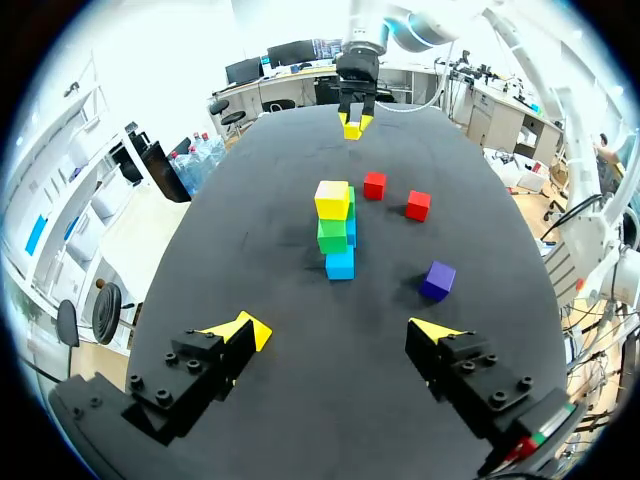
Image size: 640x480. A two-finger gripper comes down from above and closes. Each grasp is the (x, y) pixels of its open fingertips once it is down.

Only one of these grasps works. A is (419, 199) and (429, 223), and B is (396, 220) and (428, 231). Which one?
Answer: A

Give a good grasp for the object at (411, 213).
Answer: [[400, 205], [433, 215]]

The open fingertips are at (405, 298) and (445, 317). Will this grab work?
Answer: No

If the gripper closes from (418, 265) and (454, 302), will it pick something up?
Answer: Yes

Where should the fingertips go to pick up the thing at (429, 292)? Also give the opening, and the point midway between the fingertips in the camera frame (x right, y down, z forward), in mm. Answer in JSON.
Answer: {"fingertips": [[415, 275], [453, 293]], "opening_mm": 52, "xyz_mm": [123, 47, 222]}

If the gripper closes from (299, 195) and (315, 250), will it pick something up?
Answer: No

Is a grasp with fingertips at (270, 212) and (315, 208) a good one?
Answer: No

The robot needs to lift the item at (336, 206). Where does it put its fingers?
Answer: [[311, 220], [356, 219]]

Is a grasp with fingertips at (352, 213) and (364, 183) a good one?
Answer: No

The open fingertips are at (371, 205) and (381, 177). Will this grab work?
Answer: Yes

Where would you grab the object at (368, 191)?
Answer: [[360, 187], [390, 192]]

